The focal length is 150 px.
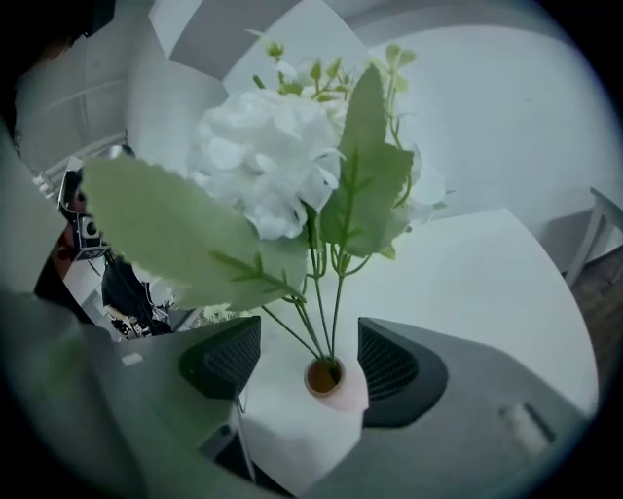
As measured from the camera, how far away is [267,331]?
0.315m

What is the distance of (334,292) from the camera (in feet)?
1.106

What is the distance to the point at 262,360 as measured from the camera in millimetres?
258

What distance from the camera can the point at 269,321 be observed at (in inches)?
13.37

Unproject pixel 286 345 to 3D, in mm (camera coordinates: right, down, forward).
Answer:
(-42, 211, 270)

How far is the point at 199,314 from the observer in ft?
1.179

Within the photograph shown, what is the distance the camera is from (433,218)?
35.6cm

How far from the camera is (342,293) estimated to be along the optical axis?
0.323 metres

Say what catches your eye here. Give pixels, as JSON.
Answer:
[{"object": "white vase", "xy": [348, 392]}, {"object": "white table", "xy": [487, 282]}]

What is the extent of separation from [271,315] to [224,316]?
145mm

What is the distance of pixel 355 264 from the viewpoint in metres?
0.367

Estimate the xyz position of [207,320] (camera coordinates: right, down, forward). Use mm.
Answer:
(-291, 221, 353)
